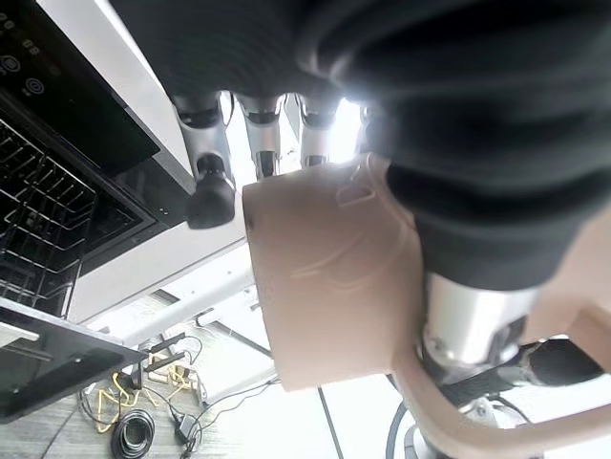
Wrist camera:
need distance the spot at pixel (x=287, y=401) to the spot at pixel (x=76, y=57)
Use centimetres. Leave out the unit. 212.2
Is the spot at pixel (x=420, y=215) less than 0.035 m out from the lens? no
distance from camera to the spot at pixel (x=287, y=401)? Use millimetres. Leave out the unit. 2023
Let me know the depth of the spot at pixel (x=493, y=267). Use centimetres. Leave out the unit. 6.2
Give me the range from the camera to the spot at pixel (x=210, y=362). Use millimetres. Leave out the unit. 1403
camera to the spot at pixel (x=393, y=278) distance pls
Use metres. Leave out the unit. 0.090
